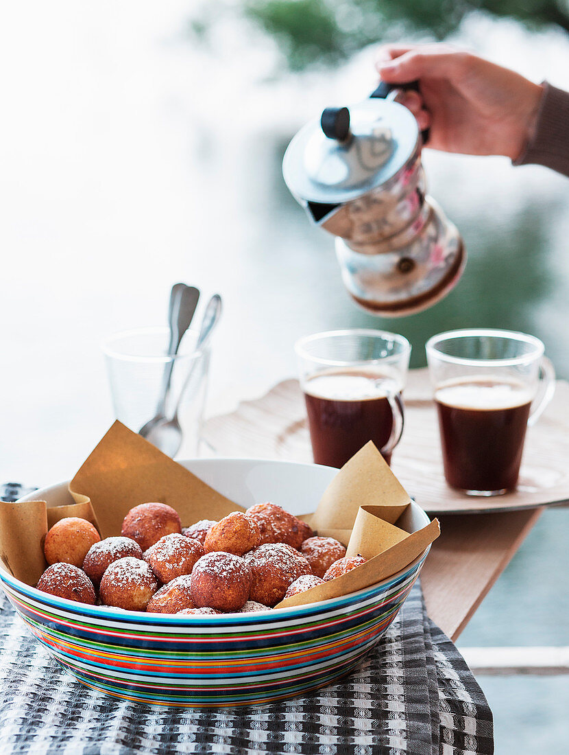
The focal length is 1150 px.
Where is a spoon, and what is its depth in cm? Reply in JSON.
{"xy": [172, 427], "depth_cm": 83.3}
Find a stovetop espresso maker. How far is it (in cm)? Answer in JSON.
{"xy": [376, 202], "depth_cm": 74.4}
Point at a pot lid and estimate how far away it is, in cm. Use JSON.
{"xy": [350, 151], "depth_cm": 73.8}
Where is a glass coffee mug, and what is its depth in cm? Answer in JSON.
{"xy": [486, 404], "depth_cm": 79.5}
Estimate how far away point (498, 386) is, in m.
0.811
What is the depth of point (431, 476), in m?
0.835
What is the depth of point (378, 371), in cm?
82.1
